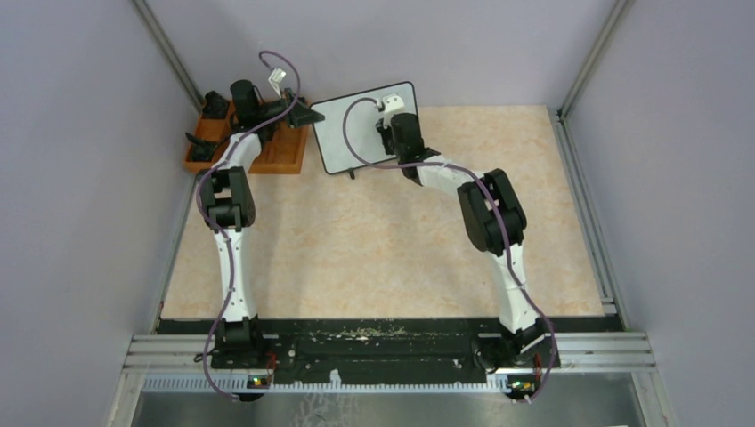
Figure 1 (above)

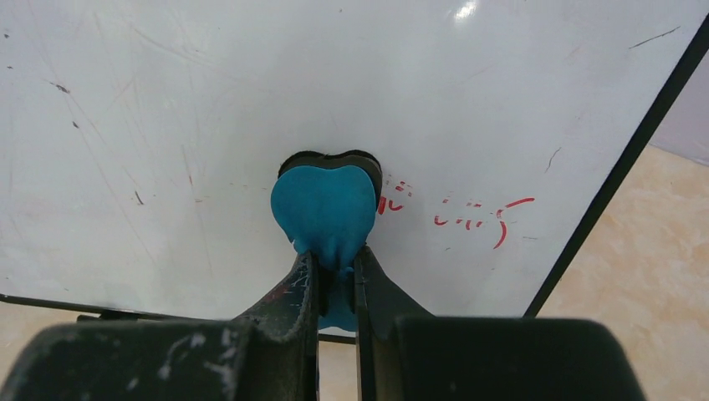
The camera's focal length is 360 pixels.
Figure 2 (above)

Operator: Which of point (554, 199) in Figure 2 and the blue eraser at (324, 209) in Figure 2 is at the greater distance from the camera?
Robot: Point (554, 199) in Figure 2
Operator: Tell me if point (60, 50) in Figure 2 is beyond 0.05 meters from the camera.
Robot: Yep
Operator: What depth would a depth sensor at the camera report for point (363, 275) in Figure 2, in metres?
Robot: 0.108 meters
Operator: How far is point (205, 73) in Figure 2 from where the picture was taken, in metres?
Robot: 0.115 meters
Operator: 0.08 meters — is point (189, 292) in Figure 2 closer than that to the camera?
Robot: Nope
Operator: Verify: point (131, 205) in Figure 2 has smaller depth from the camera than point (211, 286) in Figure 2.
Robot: Yep
